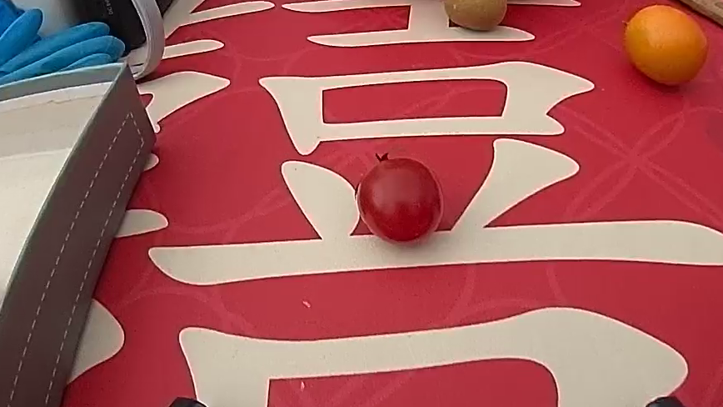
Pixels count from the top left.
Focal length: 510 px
1. To grasp the tomato, what opening width is needed (centimeters)?
2.2 cm
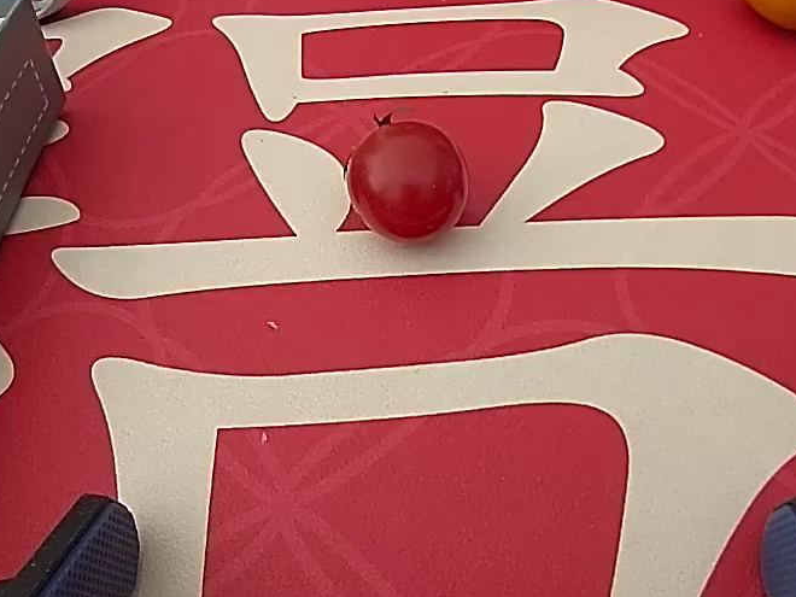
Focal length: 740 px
2. To grasp the cherry tomato, what opening width is needed (centimeters)?
2.2 cm
